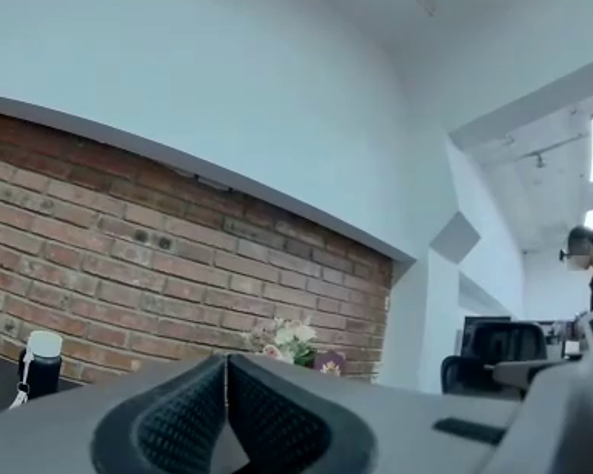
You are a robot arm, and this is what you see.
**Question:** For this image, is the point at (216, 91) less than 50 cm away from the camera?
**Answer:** Nope.

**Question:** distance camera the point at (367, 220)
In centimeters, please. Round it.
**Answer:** 93 cm.

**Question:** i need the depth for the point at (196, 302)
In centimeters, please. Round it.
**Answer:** 61 cm.

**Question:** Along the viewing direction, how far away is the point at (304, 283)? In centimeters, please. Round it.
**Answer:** 86 cm.

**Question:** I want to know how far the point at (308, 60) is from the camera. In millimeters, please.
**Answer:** 959 mm.

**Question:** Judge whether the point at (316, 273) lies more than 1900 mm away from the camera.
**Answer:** Nope.

